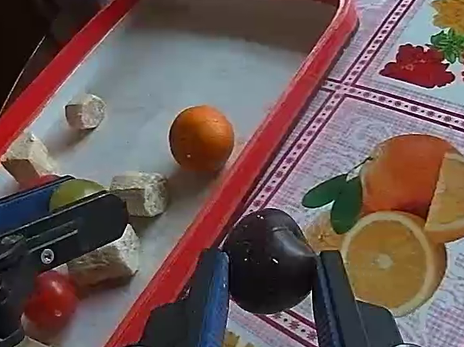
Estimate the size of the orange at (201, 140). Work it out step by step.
Actual size ~ 3.3 cm
Edges: (201, 105), (201, 171)
Apparent size = 171 - 105 = 66 px
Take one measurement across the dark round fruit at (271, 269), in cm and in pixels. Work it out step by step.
Actual size ~ 2.8 cm
Edges: (264, 209), (277, 311)
Apparent size = sqrt((277 - 264)**2 + (311 - 209)**2) = 103 px
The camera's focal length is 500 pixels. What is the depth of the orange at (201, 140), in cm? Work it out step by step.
Distance = focal length * actual size / apparent size = 500 * 3.3 / 66 = 25.0 cm
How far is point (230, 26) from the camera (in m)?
0.340
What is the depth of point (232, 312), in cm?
20.7
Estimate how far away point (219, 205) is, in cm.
21.6
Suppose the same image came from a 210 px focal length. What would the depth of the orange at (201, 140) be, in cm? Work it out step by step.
Distance = focal length * actual size / apparent size = 210 * 3.3 / 66 = 10.5 cm
